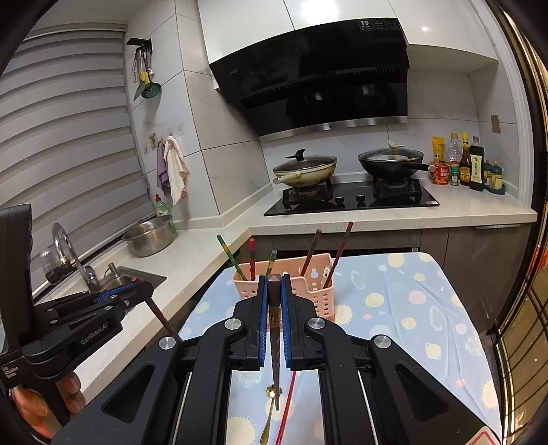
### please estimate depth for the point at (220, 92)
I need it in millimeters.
About 900 millimetres.

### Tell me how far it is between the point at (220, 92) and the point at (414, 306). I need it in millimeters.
~1179 millimetres

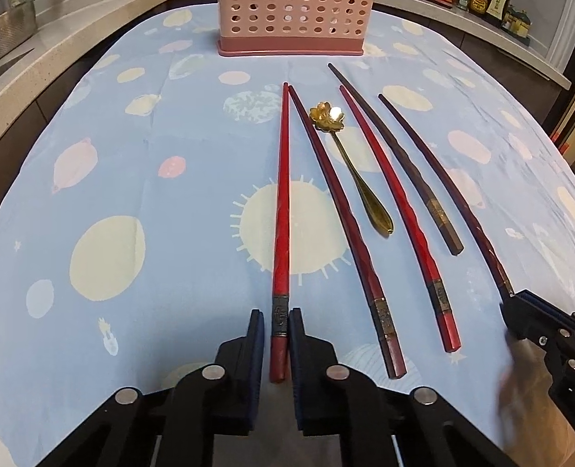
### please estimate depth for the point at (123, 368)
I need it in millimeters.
About 106 millimetres.

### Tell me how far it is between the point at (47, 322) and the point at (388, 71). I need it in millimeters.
~392 millimetres

